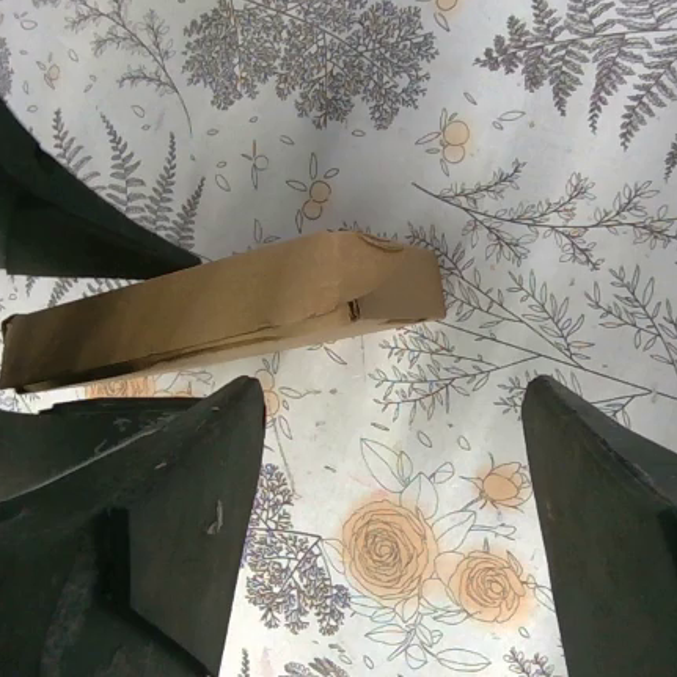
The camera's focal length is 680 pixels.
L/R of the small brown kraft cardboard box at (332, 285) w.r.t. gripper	left
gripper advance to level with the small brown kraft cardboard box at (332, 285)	4 cm
